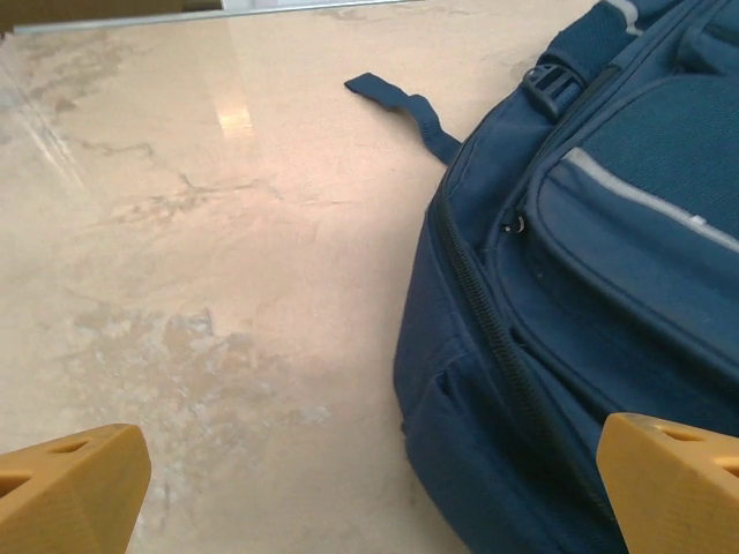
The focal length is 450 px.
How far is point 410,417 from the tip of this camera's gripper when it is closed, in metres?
0.09

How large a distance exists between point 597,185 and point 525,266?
48 mm

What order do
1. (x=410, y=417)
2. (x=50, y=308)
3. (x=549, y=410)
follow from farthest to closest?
(x=50, y=308) > (x=410, y=417) > (x=549, y=410)

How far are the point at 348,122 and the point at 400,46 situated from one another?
116 mm

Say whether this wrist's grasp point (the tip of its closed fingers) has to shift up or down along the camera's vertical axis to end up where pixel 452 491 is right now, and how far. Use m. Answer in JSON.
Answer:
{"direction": "down", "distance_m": 0.043}

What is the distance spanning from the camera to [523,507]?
144 mm

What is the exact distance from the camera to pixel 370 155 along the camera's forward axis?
30.6 centimetres

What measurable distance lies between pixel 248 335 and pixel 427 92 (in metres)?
0.23

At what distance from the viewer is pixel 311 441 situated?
0.19 metres

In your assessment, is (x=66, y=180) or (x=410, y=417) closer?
(x=410, y=417)

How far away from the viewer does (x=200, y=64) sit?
1.264 ft

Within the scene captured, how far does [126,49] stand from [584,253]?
0.43m

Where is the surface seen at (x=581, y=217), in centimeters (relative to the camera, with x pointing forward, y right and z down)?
(17.5, 8.4, -2.2)

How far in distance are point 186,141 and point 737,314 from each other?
1.062ft

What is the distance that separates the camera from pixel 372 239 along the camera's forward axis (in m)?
0.26

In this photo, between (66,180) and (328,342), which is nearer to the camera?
(328,342)

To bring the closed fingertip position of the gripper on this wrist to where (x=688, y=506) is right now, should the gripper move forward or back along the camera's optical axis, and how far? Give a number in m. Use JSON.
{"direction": "back", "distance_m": 0.025}

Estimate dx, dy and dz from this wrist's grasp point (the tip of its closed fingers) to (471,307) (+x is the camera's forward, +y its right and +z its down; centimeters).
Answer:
(6.5, 3.7, -2.2)

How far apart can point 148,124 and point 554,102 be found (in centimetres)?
28.4

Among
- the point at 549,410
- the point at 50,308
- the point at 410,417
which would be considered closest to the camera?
the point at 549,410

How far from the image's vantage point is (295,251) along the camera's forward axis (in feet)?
0.85

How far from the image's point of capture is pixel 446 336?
0.16 meters

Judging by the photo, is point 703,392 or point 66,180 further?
point 66,180

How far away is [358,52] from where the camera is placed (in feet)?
1.27

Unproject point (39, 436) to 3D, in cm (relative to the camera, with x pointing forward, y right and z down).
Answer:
(19.9, -14.6, 7.3)

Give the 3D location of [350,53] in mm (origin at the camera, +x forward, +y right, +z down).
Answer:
(387, -12, -190)

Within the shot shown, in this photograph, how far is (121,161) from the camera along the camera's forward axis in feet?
1.02
